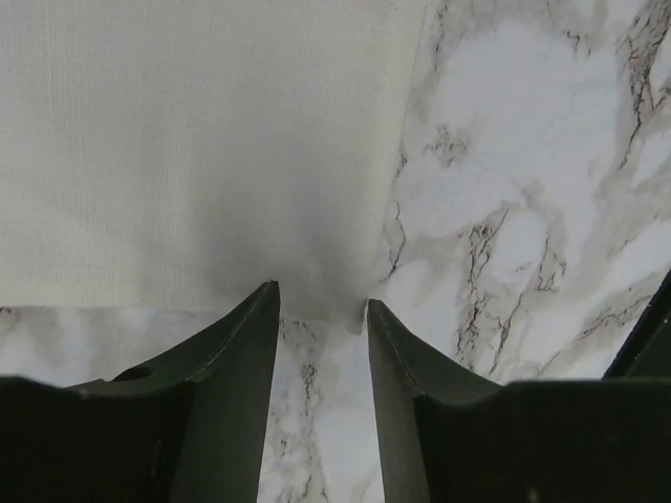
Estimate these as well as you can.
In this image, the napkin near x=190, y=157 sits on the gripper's left.
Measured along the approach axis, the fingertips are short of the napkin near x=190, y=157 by 2.9 cm.
